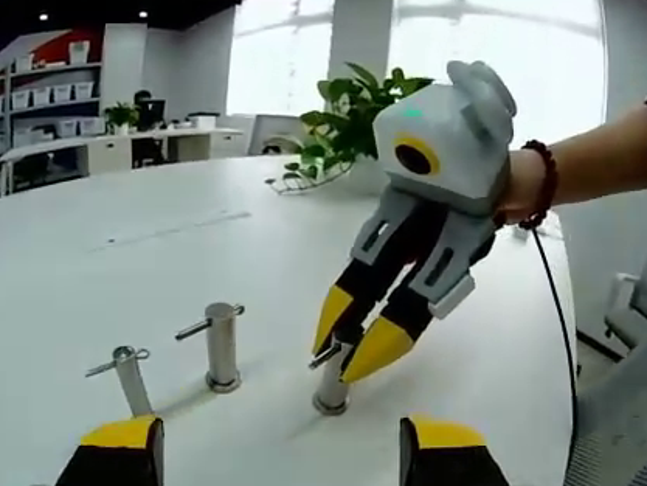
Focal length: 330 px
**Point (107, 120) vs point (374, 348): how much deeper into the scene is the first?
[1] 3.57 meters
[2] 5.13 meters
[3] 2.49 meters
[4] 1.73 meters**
3

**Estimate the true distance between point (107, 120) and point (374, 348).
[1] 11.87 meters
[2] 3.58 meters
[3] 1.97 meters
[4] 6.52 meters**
2

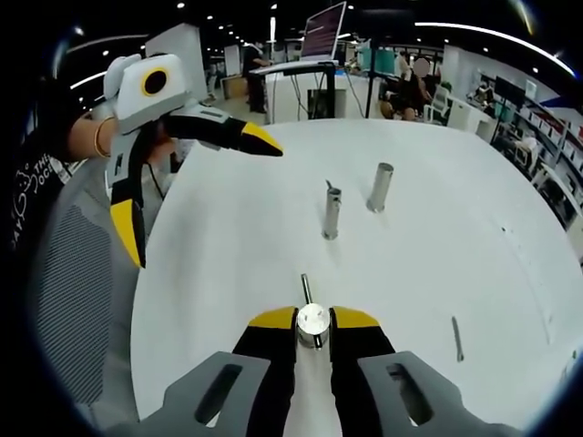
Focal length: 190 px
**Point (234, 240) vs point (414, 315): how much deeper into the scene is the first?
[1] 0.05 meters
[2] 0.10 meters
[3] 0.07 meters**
3

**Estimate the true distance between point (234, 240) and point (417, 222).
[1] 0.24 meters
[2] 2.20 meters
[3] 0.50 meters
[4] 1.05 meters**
1

